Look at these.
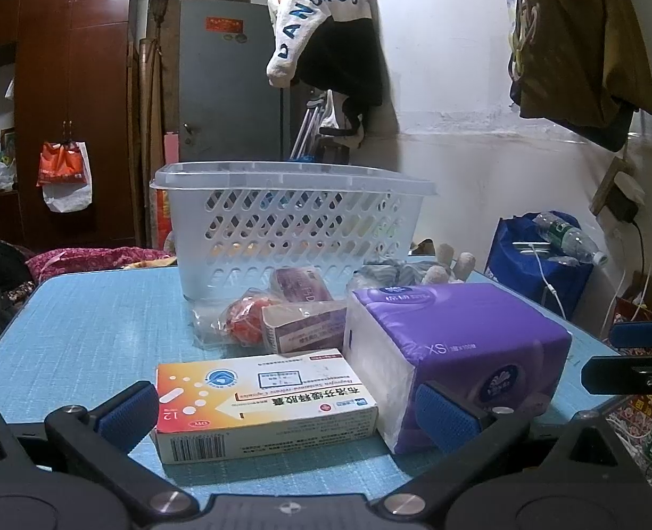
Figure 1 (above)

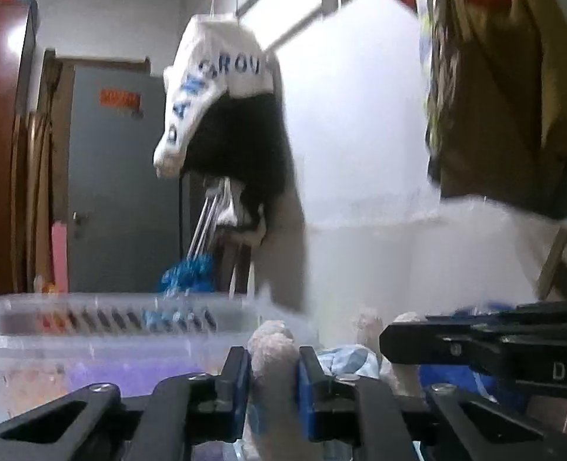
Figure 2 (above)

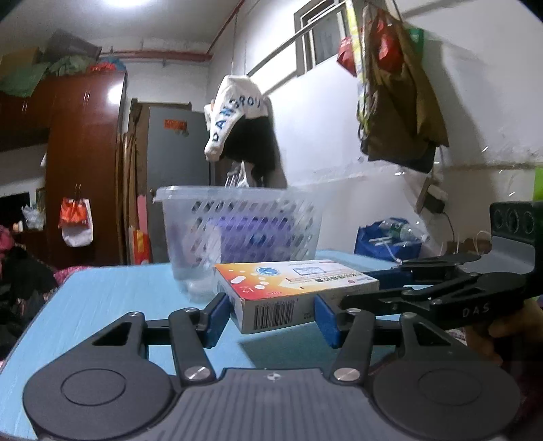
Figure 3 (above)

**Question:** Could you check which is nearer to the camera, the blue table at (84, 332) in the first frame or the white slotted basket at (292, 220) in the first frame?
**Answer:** blue table

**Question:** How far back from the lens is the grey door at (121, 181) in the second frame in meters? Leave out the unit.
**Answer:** 2.587

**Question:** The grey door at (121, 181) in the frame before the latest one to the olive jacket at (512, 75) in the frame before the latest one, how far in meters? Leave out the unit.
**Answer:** 2.439

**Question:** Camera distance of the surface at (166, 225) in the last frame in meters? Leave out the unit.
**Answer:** 0.330

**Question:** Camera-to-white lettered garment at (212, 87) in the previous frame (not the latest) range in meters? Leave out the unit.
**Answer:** 1.331

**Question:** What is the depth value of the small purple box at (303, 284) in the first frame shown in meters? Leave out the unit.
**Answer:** 0.328

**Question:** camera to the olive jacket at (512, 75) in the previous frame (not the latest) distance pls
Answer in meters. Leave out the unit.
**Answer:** 0.543

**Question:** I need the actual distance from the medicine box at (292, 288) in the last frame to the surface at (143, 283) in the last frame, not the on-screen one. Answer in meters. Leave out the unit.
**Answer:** 0.254

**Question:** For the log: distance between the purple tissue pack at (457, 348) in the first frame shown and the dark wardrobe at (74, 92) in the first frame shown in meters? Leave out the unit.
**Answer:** 2.532

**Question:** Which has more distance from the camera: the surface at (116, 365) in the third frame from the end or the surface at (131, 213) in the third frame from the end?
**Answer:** surface at (131, 213) in the third frame from the end

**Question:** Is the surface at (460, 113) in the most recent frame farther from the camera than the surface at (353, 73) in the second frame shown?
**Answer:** nope

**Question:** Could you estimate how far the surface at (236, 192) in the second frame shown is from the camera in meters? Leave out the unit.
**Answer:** 1.521

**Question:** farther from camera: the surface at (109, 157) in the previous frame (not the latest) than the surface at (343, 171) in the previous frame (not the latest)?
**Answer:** yep

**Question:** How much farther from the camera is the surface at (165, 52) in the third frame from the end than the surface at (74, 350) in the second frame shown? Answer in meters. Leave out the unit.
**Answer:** 2.101

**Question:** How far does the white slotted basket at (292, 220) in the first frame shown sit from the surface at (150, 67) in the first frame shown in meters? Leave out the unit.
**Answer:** 2.616

